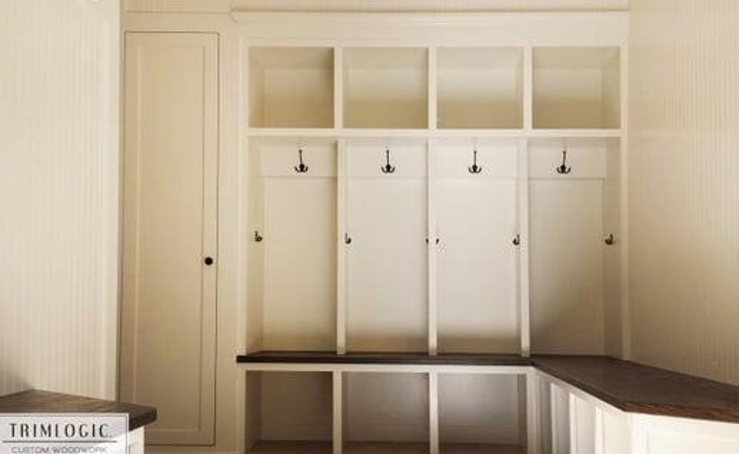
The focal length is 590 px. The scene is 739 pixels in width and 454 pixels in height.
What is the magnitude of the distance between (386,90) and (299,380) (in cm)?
192

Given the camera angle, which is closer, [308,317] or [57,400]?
[57,400]

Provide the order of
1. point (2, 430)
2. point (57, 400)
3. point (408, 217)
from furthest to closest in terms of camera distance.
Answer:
point (408, 217) → point (57, 400) → point (2, 430)

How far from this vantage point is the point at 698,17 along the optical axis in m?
2.60

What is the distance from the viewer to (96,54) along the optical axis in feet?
6.95

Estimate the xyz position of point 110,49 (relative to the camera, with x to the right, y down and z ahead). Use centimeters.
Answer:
(-95, -66, 221)

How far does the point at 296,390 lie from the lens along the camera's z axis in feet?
12.1

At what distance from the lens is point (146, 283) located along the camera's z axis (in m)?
3.41

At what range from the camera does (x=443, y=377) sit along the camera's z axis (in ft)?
12.1

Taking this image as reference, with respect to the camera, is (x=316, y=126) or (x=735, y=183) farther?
(x=316, y=126)

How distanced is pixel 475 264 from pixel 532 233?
0.41 meters

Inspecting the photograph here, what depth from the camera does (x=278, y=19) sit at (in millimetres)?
3430

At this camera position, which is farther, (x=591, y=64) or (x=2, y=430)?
(x=591, y=64)

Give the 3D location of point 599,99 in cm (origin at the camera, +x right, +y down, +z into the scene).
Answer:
(146, -81, 371)

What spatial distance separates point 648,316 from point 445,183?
1.40m

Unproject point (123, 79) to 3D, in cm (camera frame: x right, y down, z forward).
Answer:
(-143, -86, 347)

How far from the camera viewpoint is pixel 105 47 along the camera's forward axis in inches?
85.5

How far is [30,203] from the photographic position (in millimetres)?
1787

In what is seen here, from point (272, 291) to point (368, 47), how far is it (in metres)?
1.61

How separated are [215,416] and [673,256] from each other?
2.56 m

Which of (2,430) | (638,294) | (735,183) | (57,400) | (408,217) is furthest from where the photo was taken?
(408,217)

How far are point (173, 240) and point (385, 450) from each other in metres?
1.73

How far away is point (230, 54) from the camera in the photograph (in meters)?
3.43
